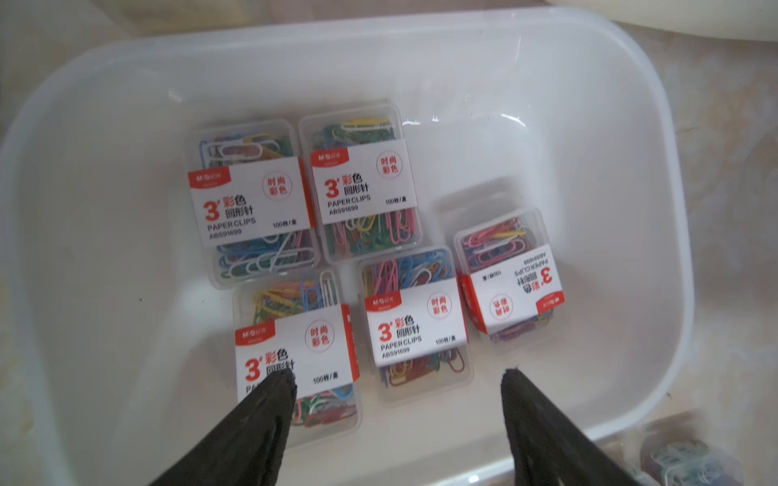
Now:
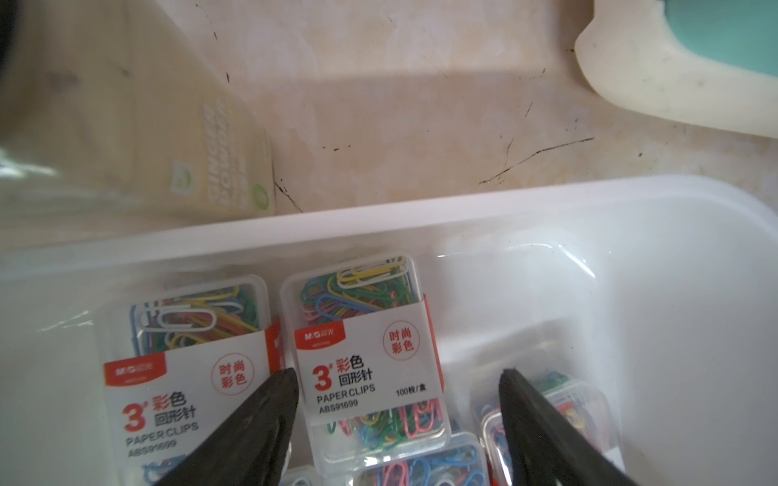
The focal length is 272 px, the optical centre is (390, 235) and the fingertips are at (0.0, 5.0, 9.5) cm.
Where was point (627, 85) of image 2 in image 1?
out of view
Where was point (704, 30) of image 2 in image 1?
out of view
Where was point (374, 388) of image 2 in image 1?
[369, 198]
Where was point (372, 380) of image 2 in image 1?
[368, 192]
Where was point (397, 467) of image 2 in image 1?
[389, 263]
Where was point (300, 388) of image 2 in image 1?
[315, 195]
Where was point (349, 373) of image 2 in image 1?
[351, 186]
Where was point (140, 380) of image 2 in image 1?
[213, 184]
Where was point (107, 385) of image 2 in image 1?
[191, 187]
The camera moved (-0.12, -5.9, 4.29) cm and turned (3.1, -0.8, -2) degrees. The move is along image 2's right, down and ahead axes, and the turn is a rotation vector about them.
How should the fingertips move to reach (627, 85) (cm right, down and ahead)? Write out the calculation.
Same point in image 1: out of view, so can't triangulate
Depth ≈ 12.2 cm
Right of the camera ≈ 10.6 cm
Down from the camera ≈ -6.3 cm
Offset = (right, down, depth) − fingertips = (10.6, -6.3, 12.2) − (0.0, 5.0, 9.5) = (10.6, -11.3, 2.7) cm
Between the fingers? no
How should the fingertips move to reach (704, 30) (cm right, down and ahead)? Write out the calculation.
Same point in image 1: out of view, so can't triangulate
Depth ≈ 9.9 cm
Right of the camera ≈ 11.5 cm
Down from the camera ≈ -7.0 cm
Offset = (right, down, depth) − fingertips = (11.5, -7.0, 9.9) − (0.0, 5.0, 9.5) = (11.5, -12.0, 0.4) cm
Between the fingers? no
